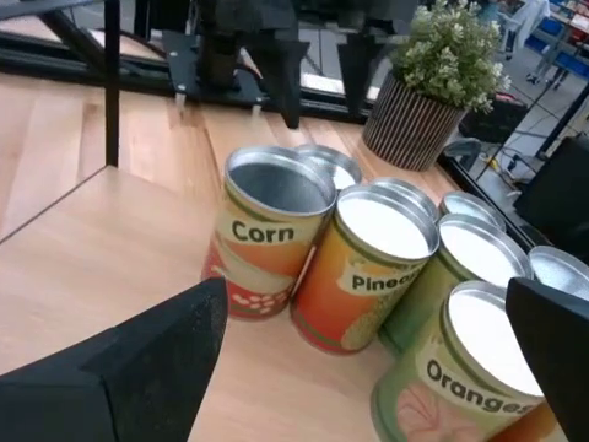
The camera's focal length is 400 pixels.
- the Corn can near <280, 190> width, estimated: 6 cm.
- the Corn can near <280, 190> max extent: 12 cm.
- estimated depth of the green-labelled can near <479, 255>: 25 cm.
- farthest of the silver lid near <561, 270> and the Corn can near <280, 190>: The silver lid.
